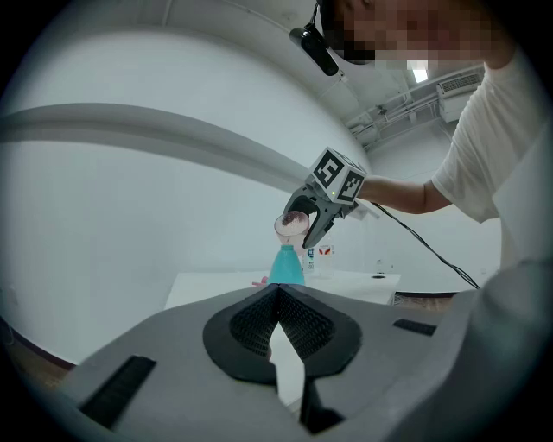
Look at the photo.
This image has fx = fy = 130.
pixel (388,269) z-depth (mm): 1883
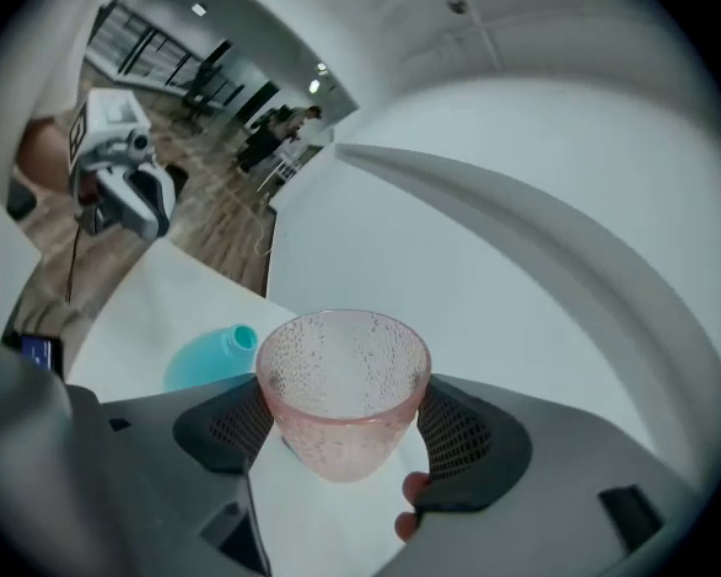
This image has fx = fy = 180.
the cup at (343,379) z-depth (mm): 111
